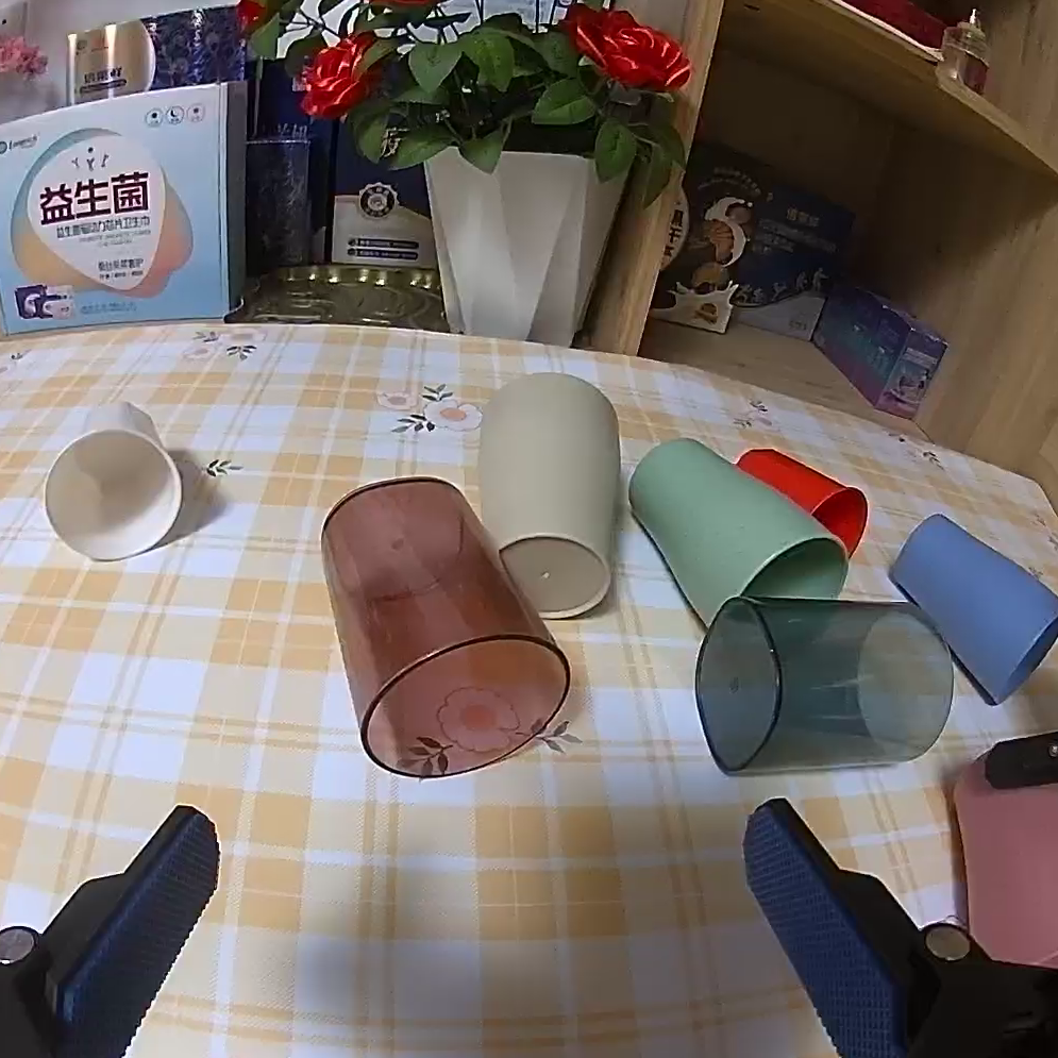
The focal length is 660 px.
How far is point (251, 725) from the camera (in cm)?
23.1
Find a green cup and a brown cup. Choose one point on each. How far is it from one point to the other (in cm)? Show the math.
Green cup: at (726, 534), depth: about 26.5 cm
Brown cup: at (455, 673), depth: about 18.8 cm
Difference across the image: about 12.4 cm
Depth difference = 26.5 - 18.8 = 7.7 cm
Total distance = sqrt(difference across the image^2 + depth difference^2) = sqrt(12.4^2 + 7.7^2) = 14.6 cm
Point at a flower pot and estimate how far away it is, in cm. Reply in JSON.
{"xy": [520, 232], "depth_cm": 44.0}
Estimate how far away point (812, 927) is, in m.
0.08
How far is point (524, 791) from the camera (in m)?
0.23
